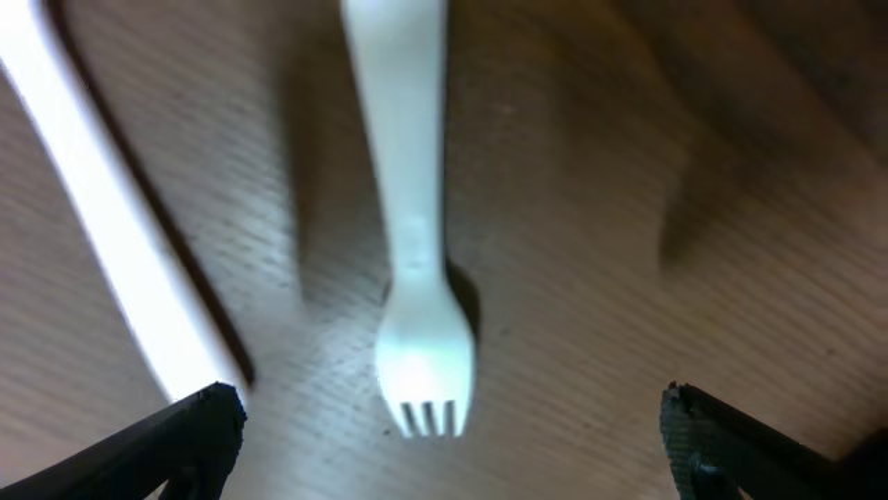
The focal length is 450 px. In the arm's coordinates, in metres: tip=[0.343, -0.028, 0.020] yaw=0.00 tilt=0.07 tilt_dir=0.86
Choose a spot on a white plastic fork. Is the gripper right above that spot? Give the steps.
White plastic fork: pixel (416, 278)
Going straight down, the gripper lands at: (440, 343)
Error right in the image ≈ -0.006 m
Error up in the image ≈ 0.016 m
Image right, in the arm's axes = (cos(yaw), sin(yaw)) = (cos(0.00), sin(0.00)) = (1.000, 0.000)
Image up, in the arm's axes = (-sin(yaw), cos(yaw)) = (0.000, 1.000)
Move = error right × image right + error up × image up = -0.006 × (1.000, 0.000) + 0.016 × (0.000, 1.000) = (-0.006, 0.016) m
Target = tip + move = (0.343, -0.028) + (-0.006, 0.016) = (0.337, -0.012) m
Distance to move = √((-0.006)² + 0.016²) = 0.017 m
Lined up (within 0.02 m)? 0.017 < 0.02, so yes
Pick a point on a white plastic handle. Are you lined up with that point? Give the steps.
White plastic handle: pixel (99, 209)
Going straight down, the gripper lands at: (440, 343)
Error right in the image ≈ -0.081 m
Error up in the image ≈ 0.035 m
Image right, in the arm's axes = (cos(yaw), sin(yaw)) = (cos(0.00), sin(0.00)) = (1.000, 0.000)
Image up, in the arm's axes = (-sin(yaw), cos(yaw)) = (0.000, 1.000)
Move = error right × image right + error up × image up = -0.081 × (1.000, 0.000) + 0.035 × (0.000, 1.000) = (-0.081, 0.035) m
Target = tip + move = (0.343, -0.028) + (-0.081, 0.035) = (0.262, 0.007) m
Distance to move = √((-0.081)² + 0.035²) = 0.088 m
Lined up (within 0.02 m)? 0.088 ≥ 0.02, so no
